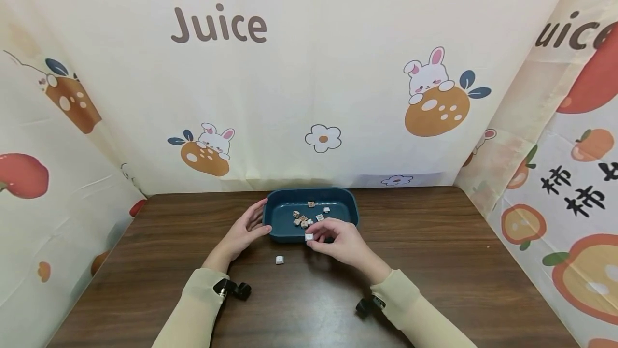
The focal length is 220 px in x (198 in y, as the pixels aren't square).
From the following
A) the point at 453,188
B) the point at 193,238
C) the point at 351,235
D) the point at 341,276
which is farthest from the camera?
the point at 453,188

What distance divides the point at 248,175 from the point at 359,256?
38.5 centimetres

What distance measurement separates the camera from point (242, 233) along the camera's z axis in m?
0.515

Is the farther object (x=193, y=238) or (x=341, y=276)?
(x=193, y=238)

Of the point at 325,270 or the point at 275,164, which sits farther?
the point at 275,164

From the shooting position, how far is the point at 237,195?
72.0 cm

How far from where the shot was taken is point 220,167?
609mm

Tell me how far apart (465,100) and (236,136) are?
0.512 metres

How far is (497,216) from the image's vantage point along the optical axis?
23.07 inches

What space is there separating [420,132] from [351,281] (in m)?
0.412

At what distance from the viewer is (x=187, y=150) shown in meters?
0.580

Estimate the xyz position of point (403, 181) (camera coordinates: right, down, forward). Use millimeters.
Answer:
(283, 24, 670)

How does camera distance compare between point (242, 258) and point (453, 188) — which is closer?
point (242, 258)

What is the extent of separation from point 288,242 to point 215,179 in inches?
11.63

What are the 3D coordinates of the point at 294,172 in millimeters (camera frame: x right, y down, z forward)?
(-41, -5, 634)

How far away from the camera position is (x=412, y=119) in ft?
1.664

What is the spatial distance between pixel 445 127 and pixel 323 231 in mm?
390

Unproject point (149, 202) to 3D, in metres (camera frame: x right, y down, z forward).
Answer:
(-0.496, 0.095, 0.697)

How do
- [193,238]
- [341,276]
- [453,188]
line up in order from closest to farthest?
[341,276] < [193,238] < [453,188]

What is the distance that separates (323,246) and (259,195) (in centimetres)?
34.3

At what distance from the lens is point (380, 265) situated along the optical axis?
428 mm

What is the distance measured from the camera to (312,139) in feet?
1.766

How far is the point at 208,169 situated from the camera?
2.049 feet
